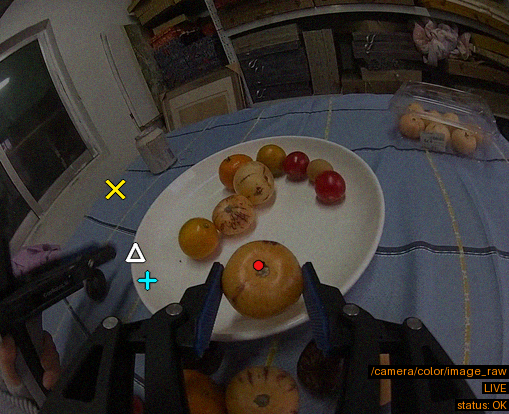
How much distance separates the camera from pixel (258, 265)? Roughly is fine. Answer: 11 cm.
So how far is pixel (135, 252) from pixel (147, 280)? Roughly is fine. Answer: 4 cm.
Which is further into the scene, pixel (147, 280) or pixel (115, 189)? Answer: Pixel (115, 189).
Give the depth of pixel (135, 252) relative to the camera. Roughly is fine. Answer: 20 cm.
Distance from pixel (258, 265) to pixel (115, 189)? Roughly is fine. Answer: 48 cm.
